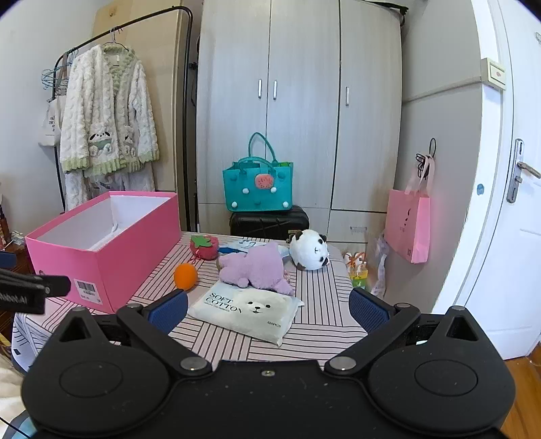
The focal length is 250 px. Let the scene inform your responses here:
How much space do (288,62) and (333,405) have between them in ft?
4.08

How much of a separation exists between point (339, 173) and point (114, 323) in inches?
47.91

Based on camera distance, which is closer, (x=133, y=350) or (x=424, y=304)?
(x=133, y=350)

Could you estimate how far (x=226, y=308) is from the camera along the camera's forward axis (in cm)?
32.0

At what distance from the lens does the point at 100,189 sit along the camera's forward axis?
1306mm

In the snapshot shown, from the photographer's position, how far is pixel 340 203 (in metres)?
1.24

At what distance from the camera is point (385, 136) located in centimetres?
108.8

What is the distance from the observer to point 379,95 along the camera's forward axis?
1.01 m

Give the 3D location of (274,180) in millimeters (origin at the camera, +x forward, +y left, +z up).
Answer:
(1024, -29, 220)

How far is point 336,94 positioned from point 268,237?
746 millimetres

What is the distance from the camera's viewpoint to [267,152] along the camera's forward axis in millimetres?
1145

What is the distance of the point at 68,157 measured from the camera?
71.8cm

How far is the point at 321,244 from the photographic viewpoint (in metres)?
0.43

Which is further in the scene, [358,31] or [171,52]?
[171,52]

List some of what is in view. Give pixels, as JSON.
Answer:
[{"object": "door", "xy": [507, 203]}]

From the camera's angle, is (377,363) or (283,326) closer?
(377,363)

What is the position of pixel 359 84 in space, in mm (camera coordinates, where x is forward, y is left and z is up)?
(993, -440, 714)

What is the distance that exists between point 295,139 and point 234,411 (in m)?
1.19
